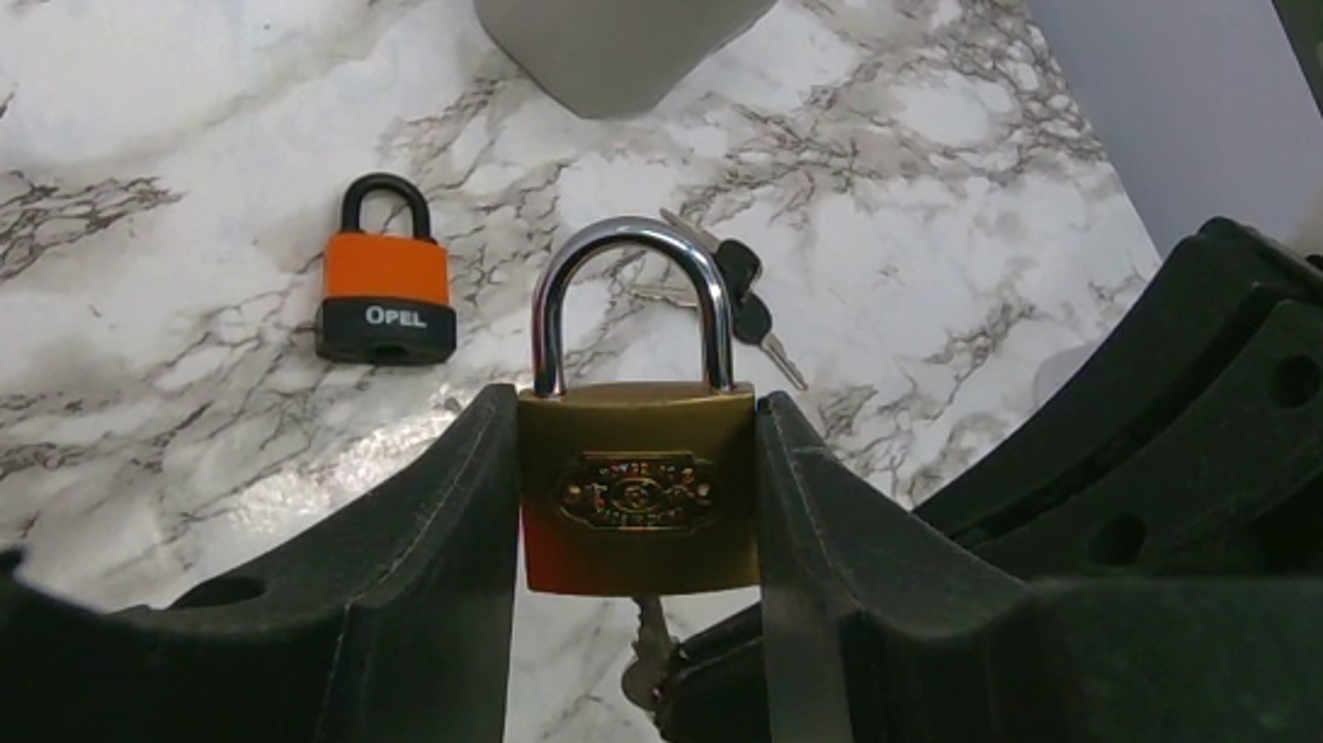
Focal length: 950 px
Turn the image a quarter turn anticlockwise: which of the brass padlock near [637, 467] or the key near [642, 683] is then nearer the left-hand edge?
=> the brass padlock
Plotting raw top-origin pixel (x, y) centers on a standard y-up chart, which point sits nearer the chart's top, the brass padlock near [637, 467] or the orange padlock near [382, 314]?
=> the brass padlock
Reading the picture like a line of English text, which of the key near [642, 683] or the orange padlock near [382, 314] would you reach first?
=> the orange padlock
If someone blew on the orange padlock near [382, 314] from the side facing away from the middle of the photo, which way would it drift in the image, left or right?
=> right
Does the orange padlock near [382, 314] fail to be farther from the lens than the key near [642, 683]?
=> no
